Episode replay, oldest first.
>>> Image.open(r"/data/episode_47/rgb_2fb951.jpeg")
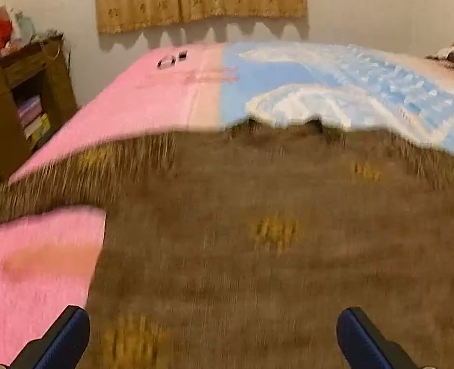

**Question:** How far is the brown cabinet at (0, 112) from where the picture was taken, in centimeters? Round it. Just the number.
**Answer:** 119

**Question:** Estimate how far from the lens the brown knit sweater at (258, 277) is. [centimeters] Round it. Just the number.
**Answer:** 22

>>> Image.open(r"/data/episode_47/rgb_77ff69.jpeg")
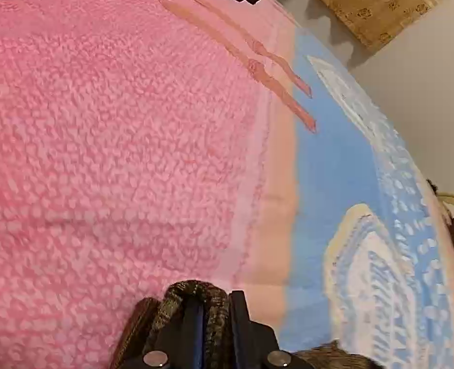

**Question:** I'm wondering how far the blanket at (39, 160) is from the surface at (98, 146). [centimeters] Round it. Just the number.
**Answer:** 4

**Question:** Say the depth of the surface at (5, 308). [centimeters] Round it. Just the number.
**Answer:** 9

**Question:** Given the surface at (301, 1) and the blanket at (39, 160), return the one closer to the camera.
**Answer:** blanket at (39, 160)

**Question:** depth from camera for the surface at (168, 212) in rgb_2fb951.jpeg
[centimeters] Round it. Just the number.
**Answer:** 28

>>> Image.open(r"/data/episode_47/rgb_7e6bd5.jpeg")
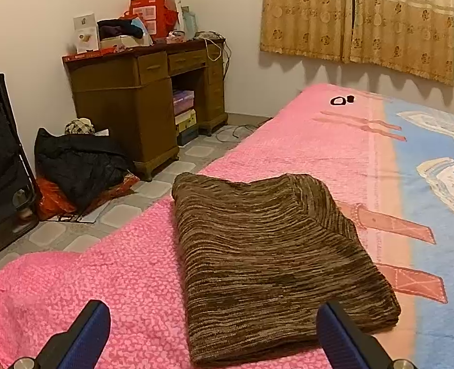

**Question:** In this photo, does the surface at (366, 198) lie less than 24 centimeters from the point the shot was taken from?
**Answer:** No.

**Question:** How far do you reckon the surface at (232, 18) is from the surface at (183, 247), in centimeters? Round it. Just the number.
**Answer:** 226

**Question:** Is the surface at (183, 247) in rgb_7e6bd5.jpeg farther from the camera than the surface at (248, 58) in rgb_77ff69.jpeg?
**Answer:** No.

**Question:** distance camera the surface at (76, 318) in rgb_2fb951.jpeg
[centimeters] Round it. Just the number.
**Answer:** 9

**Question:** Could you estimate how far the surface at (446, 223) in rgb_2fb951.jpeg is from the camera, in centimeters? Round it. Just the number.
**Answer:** 25

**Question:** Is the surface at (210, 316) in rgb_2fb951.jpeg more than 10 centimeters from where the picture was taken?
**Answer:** Yes.

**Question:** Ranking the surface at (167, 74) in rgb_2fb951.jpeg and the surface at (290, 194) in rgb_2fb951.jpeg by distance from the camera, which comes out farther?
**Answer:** surface at (167, 74) in rgb_2fb951.jpeg

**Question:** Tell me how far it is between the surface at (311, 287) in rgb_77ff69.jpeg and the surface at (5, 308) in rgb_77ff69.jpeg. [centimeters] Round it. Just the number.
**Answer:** 21

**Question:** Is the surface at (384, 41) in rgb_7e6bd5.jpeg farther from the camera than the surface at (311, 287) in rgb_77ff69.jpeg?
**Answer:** Yes.

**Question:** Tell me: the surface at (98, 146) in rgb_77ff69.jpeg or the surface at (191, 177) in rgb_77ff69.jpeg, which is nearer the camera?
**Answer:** surface at (98, 146) in rgb_77ff69.jpeg

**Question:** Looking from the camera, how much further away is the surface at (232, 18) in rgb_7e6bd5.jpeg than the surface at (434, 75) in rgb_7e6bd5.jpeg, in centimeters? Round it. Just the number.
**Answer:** 44

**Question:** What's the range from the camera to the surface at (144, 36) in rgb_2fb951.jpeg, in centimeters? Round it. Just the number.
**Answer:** 191

